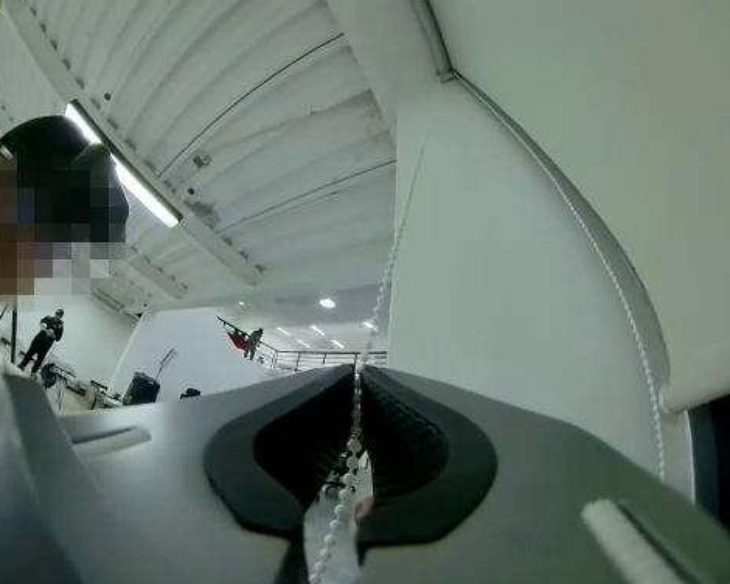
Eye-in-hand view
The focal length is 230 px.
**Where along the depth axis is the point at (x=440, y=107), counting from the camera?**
46.9 cm

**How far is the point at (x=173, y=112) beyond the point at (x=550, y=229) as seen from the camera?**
72.2 cm

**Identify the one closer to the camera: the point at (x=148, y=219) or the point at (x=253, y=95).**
The point at (x=253, y=95)

